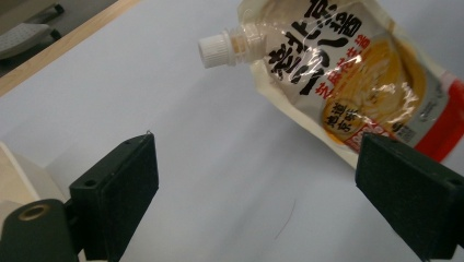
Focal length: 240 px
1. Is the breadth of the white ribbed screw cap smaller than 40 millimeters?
yes
